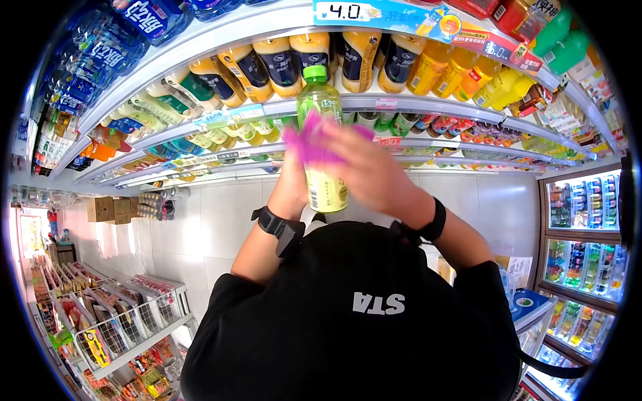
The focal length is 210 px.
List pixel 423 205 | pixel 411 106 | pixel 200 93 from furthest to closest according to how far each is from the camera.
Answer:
pixel 411 106 > pixel 200 93 > pixel 423 205

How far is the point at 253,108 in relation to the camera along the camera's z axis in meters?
0.409

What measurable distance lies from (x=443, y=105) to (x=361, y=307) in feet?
1.576

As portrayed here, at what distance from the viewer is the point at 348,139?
0.240m

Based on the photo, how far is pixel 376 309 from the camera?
0.187 metres

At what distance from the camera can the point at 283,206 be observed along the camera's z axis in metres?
0.327

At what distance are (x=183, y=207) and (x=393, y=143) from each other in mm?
1634

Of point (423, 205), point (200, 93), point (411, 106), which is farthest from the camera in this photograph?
point (411, 106)

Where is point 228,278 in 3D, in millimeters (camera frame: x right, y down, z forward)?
(-172, 140, 332)

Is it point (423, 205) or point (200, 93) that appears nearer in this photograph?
point (423, 205)

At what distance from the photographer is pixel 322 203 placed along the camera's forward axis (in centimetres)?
29.5

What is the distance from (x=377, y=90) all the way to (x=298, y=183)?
0.930 feet

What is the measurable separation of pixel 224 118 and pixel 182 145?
34.3cm

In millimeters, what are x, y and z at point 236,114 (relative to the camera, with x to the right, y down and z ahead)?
(-201, -206, 422)

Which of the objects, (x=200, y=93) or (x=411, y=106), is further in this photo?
(x=411, y=106)

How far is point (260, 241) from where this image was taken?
1.125ft

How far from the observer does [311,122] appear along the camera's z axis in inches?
9.57

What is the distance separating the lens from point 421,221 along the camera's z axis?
273 mm

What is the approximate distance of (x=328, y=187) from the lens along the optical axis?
28.3 cm

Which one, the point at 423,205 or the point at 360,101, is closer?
the point at 423,205

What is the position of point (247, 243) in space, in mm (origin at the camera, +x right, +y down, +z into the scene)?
(-138, 76, 358)

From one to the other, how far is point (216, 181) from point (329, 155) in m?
1.366

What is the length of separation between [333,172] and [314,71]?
0.143m
